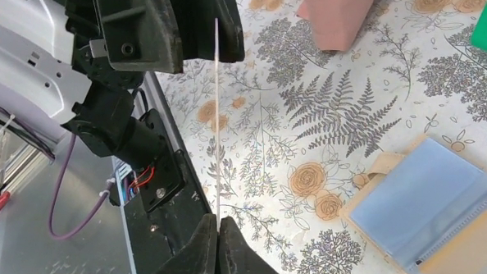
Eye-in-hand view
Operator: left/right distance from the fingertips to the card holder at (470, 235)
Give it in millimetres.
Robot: Right by 182 millimeters
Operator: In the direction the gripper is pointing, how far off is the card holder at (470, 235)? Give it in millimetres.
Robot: 51 millimeters
